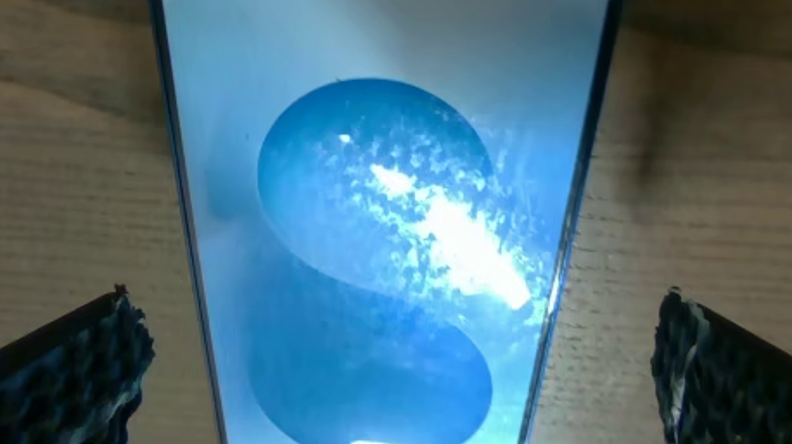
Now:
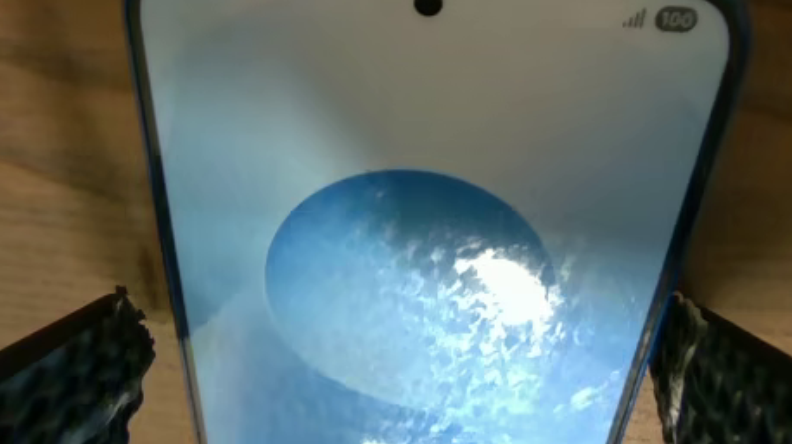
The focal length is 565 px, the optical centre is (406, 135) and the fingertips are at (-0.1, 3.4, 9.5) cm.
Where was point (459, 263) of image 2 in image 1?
[414, 158]
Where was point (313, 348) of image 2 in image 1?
[298, 239]
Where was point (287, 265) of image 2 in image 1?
[275, 166]
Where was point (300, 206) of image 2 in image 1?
[285, 112]
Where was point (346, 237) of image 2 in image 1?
[322, 139]
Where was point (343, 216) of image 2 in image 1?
[319, 120]
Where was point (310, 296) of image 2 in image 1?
[294, 193]
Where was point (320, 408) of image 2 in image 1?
[304, 295]
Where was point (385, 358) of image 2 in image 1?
[358, 247]
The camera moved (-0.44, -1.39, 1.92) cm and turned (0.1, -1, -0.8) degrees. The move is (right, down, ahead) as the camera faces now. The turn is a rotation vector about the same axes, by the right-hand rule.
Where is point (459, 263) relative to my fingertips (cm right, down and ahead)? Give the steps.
Same point in image 1: (414, 158)
Lens distortion: small
Corrected for the turn = (414, 158) rotated by (-0.1, 1, 0.8) degrees = (424, 159)
Shift in y = 159 − 263 = -104 px
Pixels from centre = 159 − 135 = 24 px
Depth = (focal length × move down − pixels from centre × move ahead) ÷ shift = (565 × (-1.39) − 24 × 1.92) ÷ (-104) = (-785.35 − 46.08) ÷ (-104) = -831.43 ÷ (-104) = 8.0 cm
Right of the camera = (x − centre x) × depth ÷ focal length = (459 − 406) × 8.0 ÷ 565 = 0.8 cm
Down from the camera = (y − centre y) × depth ÷ focal length = (263 − 135) × 8.0 ÷ 565 = 1.8 cm
Offset = (right, down, depth) − fingertips = (0.8, 1.8, 8.0) − (-0.1, 3.4, 9.5) = (0.9, -1.6, -1.5) cm
Would the fingertips close on that exact spot? no
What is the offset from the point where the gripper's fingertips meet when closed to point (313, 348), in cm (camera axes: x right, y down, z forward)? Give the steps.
Same point in image 1: (298, 239)
Lens distortion: small
Corrected for the turn = (298, 239) rotated by (-0.1, 1, 0.8) degrees = (307, 238)
Shift in y = 238 − 348 = -110 px
Pixels from centre = 238 − 135 = 103 px
Depth = (focal length × move down − pixels from centre × move ahead) ÷ shift = (565 × (-1.39) − 103 × 1.92) ÷ (-110) = (-785.35 − 197.76) ÷ (-110) = -983.11 ÷ (-110) = 8.9 cm
Right of the camera = (x − centre x) × depth ÷ focal length = (313 − 406) × 8.9 ÷ 565 = -1.5 cm
Down from the camera = (y − centre y) × depth ÷ focal length = (348 − 135) × 8.9 ÷ 565 = 3.4 cm
Offset = (right, down, depth) − fingertips = (-1.5, 3.4, 8.9) − (-0.1, 3.4, 9.5) = (-1.4, 0.0, -0.6) cm
Would the fingertips close on that exact spot? yes
